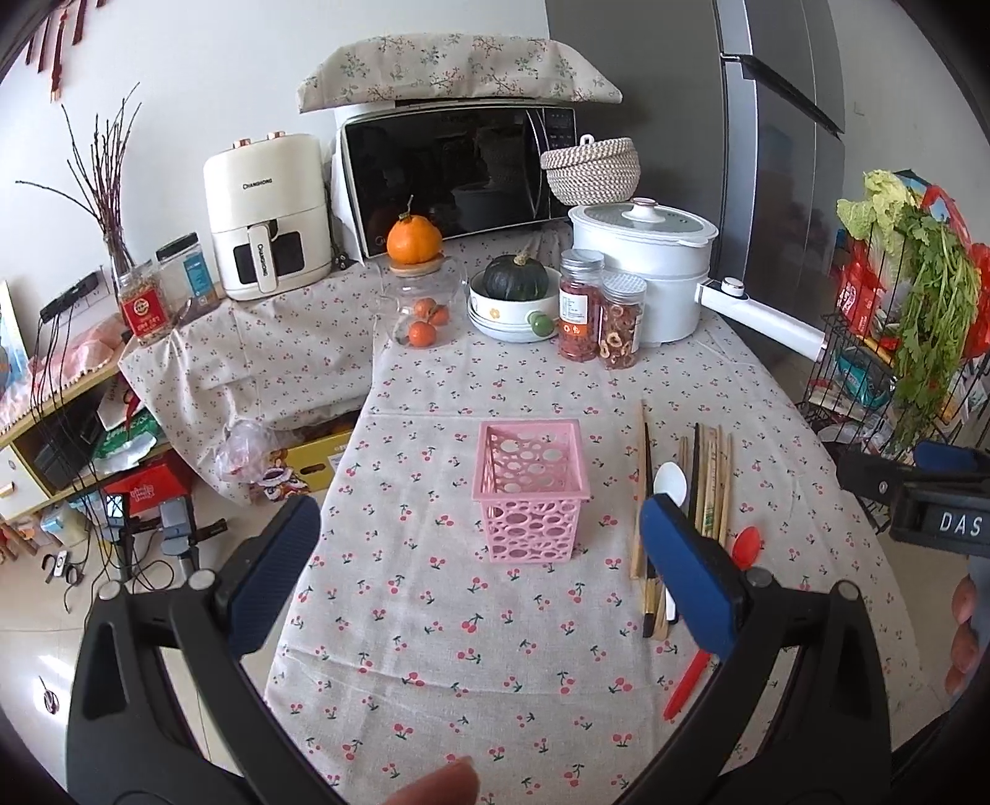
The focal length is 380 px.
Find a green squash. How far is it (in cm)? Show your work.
Location: (513, 278)
Opposite edges: (483, 277), (547, 277)
Span in the image = 547 − 483 = 64 px
Real span ≈ 9.6 cm
Distance from the camera = focal length × real span / span in the image = 380 × 9.6 / 64 = 57.0 cm
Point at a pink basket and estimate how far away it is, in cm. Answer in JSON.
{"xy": [531, 476], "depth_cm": 32.0}
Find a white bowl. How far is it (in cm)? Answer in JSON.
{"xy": [500, 311], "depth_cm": 52.5}
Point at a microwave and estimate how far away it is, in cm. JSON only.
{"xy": [465, 160], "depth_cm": 57.8}
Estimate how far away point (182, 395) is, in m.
0.572
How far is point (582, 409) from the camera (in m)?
0.439
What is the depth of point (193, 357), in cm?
54.5
